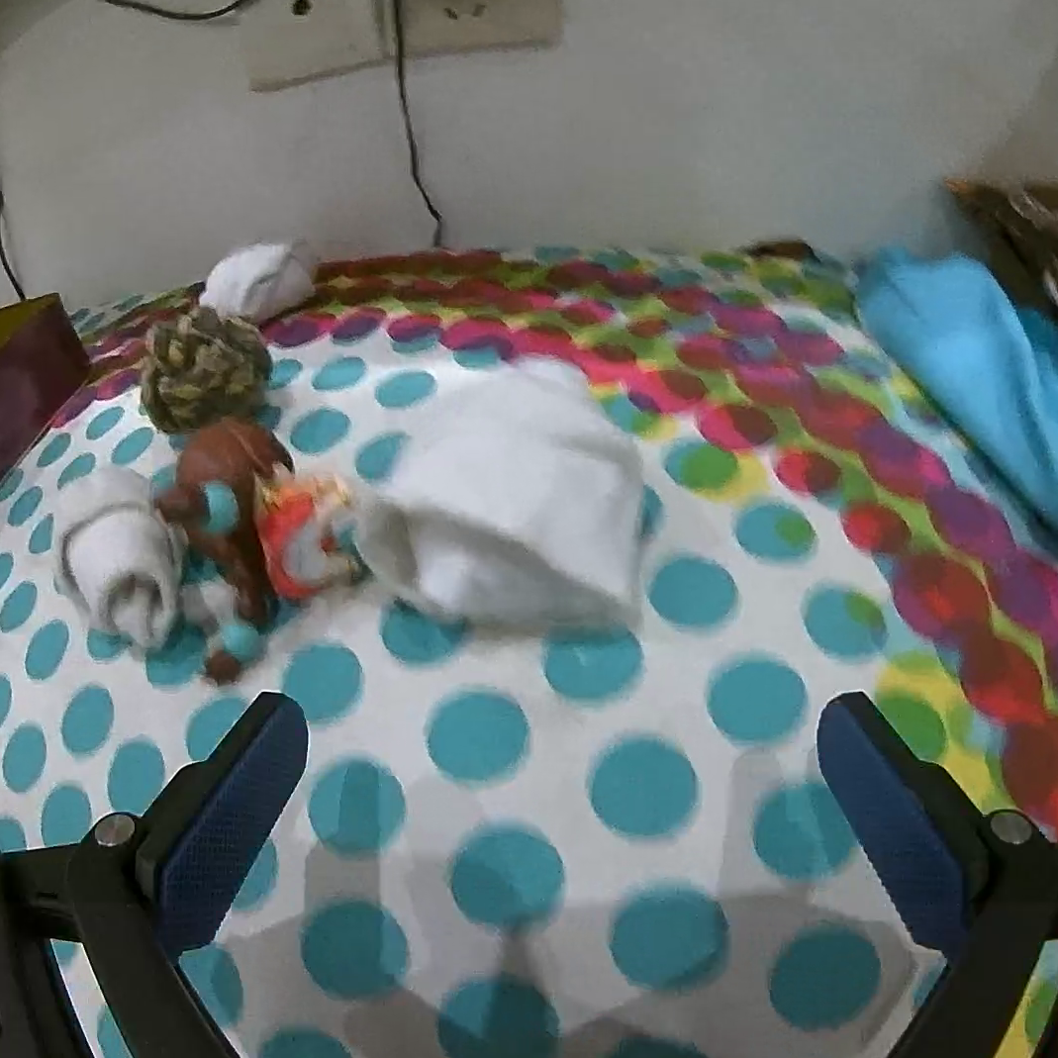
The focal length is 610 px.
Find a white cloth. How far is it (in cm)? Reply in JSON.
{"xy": [506, 513], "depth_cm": 12.8}
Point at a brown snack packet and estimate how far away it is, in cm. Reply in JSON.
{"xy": [1045, 236], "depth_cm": 18.7}
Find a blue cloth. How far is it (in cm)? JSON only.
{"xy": [1034, 401], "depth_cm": 16.3}
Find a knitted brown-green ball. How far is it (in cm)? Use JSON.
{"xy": [209, 365], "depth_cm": 18.8}
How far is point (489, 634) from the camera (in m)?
0.156
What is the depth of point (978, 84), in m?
0.200
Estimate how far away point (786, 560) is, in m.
0.165
